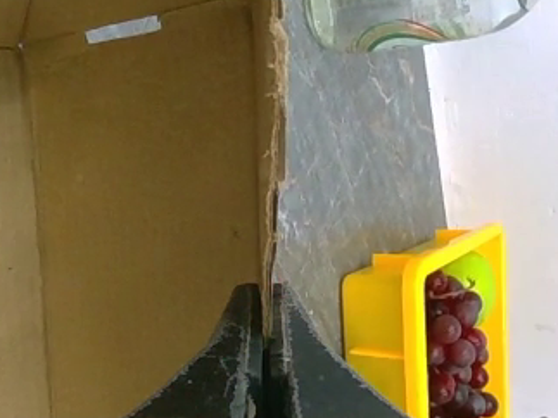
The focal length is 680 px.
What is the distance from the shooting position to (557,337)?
2.353 feet

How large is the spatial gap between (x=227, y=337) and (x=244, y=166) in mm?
56

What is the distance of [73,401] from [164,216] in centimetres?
7.7

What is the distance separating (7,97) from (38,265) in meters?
0.05

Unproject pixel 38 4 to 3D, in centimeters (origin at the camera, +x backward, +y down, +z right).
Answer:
(-17.3, -5.2, -6.2)

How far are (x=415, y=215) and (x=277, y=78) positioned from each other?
488 millimetres

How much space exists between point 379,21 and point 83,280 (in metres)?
0.27

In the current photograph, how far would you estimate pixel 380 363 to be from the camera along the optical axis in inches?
17.58

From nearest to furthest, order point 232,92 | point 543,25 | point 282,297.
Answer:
point 282,297 < point 232,92 < point 543,25

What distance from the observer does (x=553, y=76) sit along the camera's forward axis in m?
0.61

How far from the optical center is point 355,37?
0.42 metres

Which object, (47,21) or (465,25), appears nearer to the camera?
(47,21)

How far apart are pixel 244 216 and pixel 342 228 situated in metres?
0.32

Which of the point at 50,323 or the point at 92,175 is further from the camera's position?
the point at 50,323

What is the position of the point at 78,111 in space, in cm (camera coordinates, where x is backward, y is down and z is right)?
(-19.2, -2.8, -5.7)

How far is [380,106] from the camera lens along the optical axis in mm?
534

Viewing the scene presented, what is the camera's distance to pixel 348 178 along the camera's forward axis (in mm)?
482

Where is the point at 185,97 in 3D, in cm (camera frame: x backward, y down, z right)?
(-16.5, -2.7, -2.3)

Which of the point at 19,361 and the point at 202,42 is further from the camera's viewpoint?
the point at 19,361

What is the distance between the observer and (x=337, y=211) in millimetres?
468

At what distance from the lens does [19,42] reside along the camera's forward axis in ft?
0.66

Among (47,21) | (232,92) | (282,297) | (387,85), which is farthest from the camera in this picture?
(387,85)

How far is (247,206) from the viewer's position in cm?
16.0
